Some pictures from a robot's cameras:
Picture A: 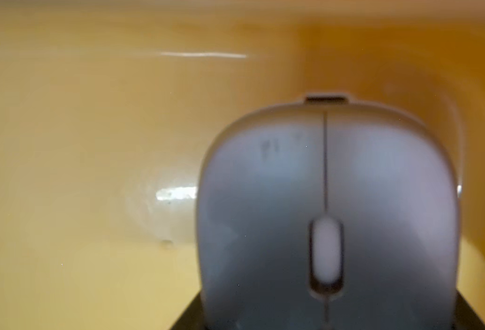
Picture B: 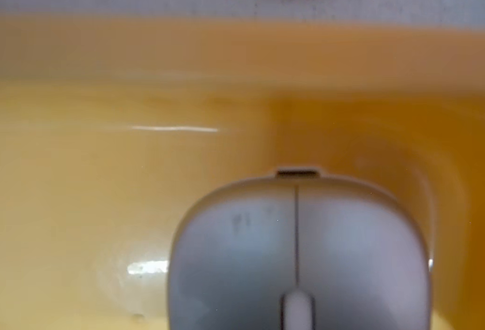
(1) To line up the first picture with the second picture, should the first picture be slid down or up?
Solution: down
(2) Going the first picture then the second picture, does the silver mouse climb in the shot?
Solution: no
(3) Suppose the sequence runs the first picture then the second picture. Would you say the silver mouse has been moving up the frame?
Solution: no
